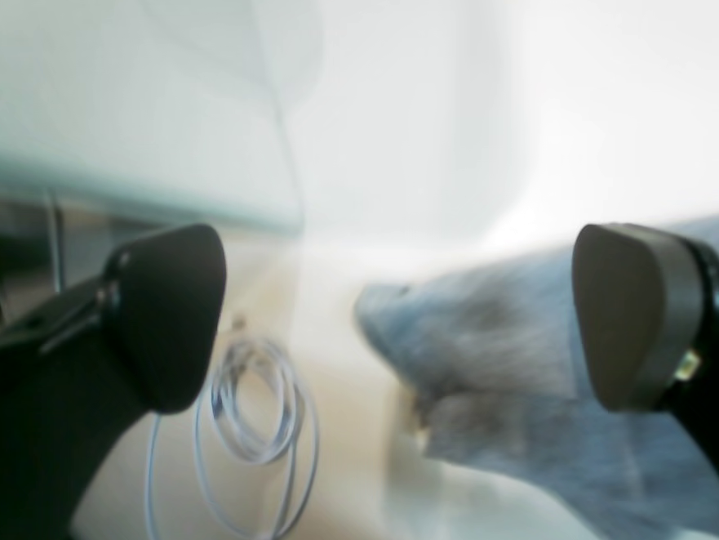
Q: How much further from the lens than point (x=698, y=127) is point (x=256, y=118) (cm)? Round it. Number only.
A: 15
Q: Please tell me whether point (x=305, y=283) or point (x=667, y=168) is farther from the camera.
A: point (x=305, y=283)
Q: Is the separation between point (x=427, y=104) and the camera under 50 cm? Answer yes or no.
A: yes
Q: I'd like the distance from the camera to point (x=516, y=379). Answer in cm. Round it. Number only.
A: 23
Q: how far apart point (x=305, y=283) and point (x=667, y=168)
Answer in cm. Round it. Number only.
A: 25
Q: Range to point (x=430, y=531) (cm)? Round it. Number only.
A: 26
